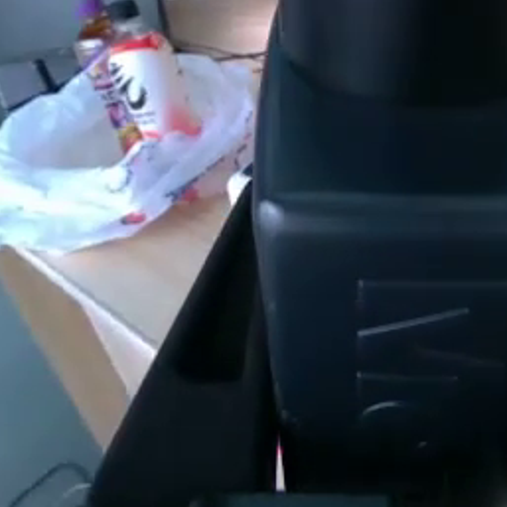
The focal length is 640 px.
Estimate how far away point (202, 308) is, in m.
0.091
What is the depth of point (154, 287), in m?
0.541
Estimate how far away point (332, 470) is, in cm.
8.3
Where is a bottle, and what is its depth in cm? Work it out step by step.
Location: (143, 68)
Opposite edges: (116, 3), (168, 133)
Span in pixels = sqrt((168 - 116)**2 + (133 - 3)**2) = 140 px
True span ~ 13.0 cm
Distance = focal length * true span / span in pixels = 640 * 13.0 / 140 = 59.4 cm
